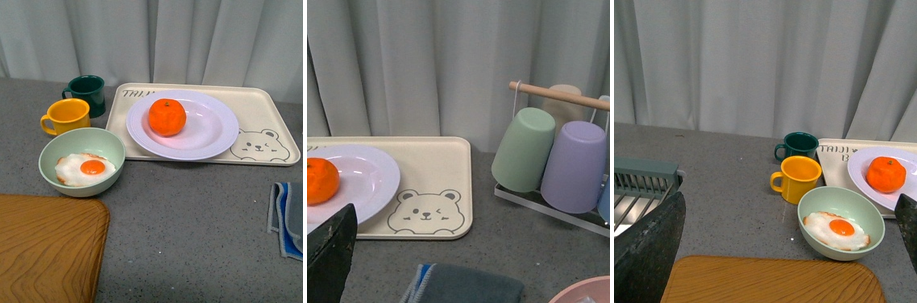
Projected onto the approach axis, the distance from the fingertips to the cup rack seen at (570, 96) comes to 37 cm.
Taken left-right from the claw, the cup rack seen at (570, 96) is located 16 cm to the right.
